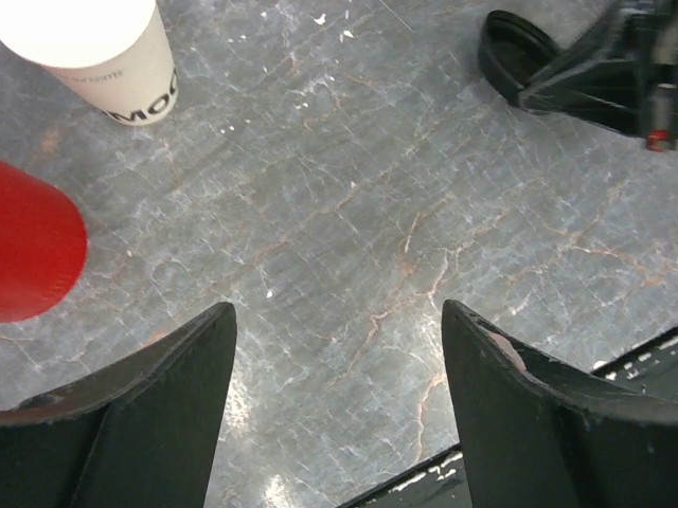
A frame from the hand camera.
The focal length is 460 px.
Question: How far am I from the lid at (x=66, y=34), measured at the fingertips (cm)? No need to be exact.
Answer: 22cm

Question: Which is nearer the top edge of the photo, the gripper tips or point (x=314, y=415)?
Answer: The gripper tips

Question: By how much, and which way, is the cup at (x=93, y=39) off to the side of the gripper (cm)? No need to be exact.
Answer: Left 13cm

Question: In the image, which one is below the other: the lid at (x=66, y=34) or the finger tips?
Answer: The finger tips

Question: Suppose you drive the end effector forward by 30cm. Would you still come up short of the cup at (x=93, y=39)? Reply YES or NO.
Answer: NO

